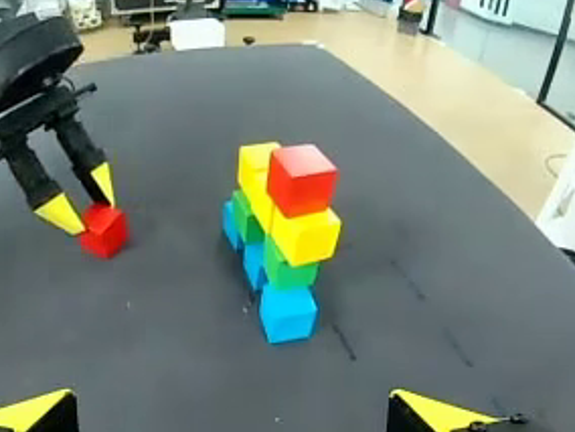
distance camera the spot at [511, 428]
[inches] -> ~2.8 in
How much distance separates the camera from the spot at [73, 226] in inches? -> ~12.0 in
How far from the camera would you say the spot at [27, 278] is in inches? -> ~11.7 in
